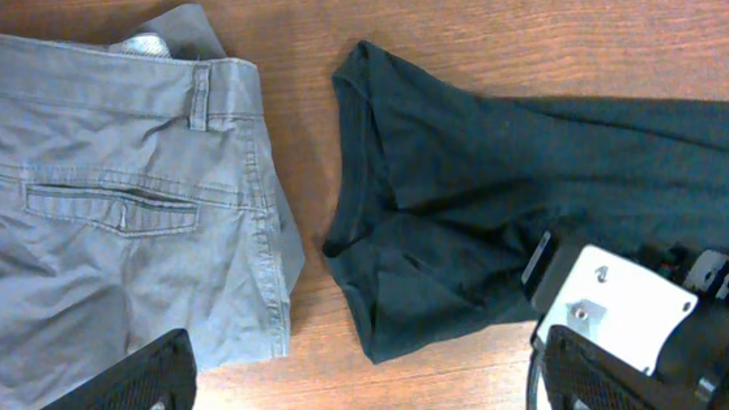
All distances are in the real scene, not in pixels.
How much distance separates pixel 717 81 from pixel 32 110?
521 mm

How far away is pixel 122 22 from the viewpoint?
1.113ft

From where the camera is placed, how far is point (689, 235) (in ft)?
1.13

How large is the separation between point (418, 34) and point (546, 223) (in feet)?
0.61

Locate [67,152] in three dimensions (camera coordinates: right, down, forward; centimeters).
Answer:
(-20.4, -3.6, 29.2)

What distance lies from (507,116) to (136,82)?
0.27 meters

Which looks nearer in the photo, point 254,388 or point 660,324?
point 660,324

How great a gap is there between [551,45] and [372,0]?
15.1cm

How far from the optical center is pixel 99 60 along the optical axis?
0.940 feet

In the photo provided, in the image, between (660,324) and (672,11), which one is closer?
(660,324)

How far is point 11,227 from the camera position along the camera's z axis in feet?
0.94

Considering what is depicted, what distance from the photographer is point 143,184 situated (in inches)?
11.67

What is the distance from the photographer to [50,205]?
292 millimetres

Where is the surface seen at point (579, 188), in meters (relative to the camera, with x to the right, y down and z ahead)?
(0.175, -0.013, 0.341)

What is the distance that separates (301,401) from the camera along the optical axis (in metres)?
0.36

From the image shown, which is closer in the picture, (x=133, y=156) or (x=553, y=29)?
(x=133, y=156)

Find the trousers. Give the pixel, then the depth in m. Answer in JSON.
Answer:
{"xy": [123, 213], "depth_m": 0.302}

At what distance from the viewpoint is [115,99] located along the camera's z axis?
11.51 inches
